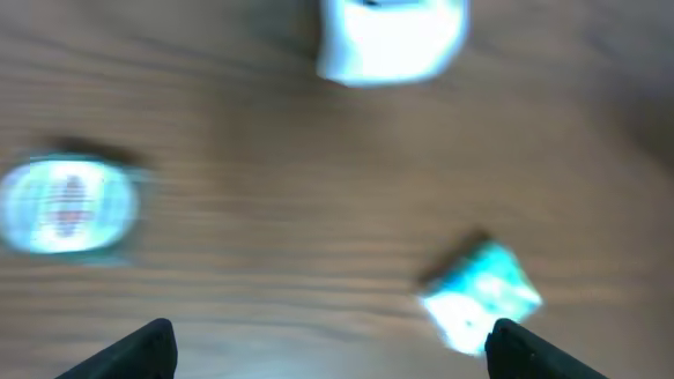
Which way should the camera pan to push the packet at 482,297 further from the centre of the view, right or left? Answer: left
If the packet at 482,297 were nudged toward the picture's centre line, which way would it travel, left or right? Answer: left
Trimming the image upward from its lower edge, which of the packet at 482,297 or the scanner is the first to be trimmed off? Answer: the packet
